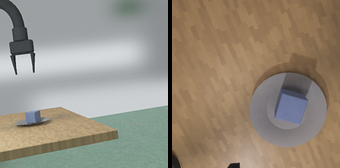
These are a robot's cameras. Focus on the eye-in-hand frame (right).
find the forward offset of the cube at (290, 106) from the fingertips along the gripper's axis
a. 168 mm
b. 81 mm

a

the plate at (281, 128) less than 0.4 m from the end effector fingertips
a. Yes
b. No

a

